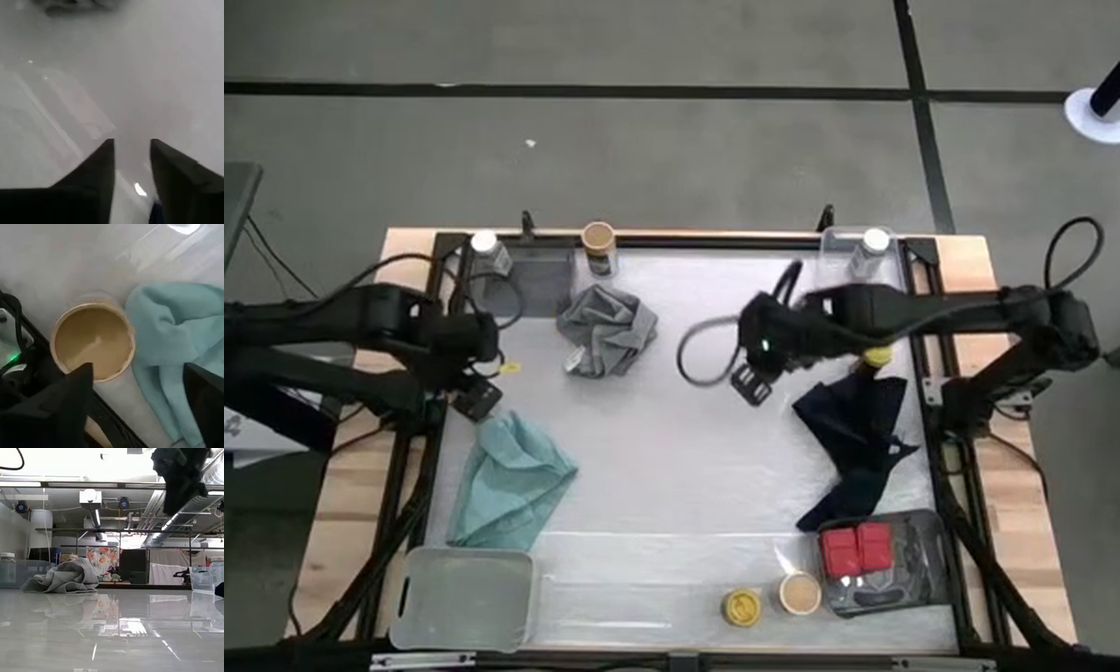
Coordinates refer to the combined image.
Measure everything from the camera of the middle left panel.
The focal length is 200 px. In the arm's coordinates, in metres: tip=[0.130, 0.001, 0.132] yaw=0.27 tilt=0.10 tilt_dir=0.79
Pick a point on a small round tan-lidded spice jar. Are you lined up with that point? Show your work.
Small round tan-lidded spice jar: pixel (94, 342)
Spot straight below the gripper: (132, 351)
Error right in the image: about -0.027 m
Error up in the image: about 0.003 m
Image right, in the arm's axes = (cos(yaw), sin(yaw)) = (cos(0.27), sin(0.27)) = (0.964, 0.267)
Image up, in the arm's axes = (-sin(yaw), cos(yaw)) = (-0.267, 0.964)
Move = error right * image right + error up * image up = -0.027 * (0.964, 0.267) + 0.003 * (-0.267, 0.964) = (-0.027, -0.004) m
Target = tip + move = (0.130, 0.001) + (-0.027, -0.004) = (0.103, -0.003) m
Length of the move = sqrt((-0.027)^2 + (-0.004)^2) = 0.027 m
Lined up (within 0.02 m)? 0.027 >= 0.02, so no
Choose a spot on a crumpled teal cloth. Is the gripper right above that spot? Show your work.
Crumpled teal cloth: pixel (189, 342)
Spot straight below the gripper: (132, 351)
Error right in the image: about 0.071 m
Error up in the image: about -0.018 m (as if seen from straight overhead; perspective puts the point's pixel above the landing spot)
Image right, in the arm's axes = (cos(yaw), sin(yaw)) = (cos(0.27), sin(0.27)) = (0.964, 0.267)
Image up, in the arm's axes = (-sin(yaw), cos(yaw)) = (-0.267, 0.964)
Move = error right * image right + error up * image up = 0.071 * (0.964, 0.267) + (-0.018) * (-0.267, 0.964) = (0.073, 0.002) m
Target = tip + move = (0.130, 0.001) + (0.073, 0.002) = (0.203, 0.003) m
Length of the move = sqrt(0.073^2 + 0.002^2) = 0.073 m
Lined up (within 0.02 m)? 0.073 >= 0.02, so no
